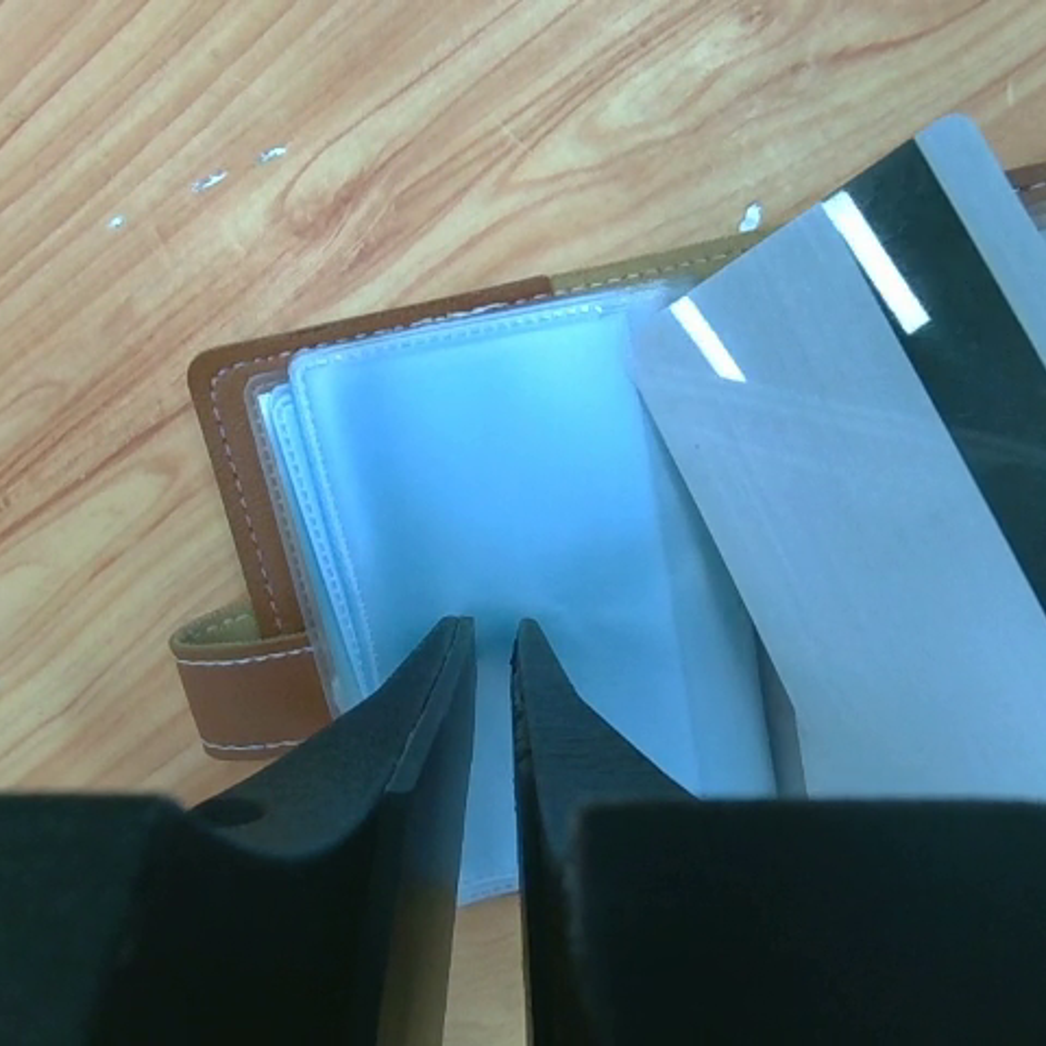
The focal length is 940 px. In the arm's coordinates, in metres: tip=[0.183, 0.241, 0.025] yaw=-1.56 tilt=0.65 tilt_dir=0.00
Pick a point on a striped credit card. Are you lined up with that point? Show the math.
Striped credit card: pixel (938, 491)
Going straight down, the gripper lands at: (486, 635)
Gap right in the image ≈ 0.056 m
Gap up in the image ≈ 0.029 m
Image right, in the arm's axes = (cos(yaw), sin(yaw)) = (cos(-1.56), sin(-1.56)) = (0.011, -1.000)
Image up, in the arm's axes = (-sin(yaw), cos(yaw)) = (1.000, 0.011)
Move = gap right × image right + gap up × image up = 0.056 × (0.011, -1.000) + 0.029 × (1.000, 0.011) = (0.030, -0.056) m
New position = tip + move = (0.183, 0.241) + (0.030, -0.056) = (0.213, 0.185) m
Distance to move = √(0.030² + (-0.056)²) = 0.064 m
Lined up (within 0.02 m)? 0.064 ≥ 0.02, so no
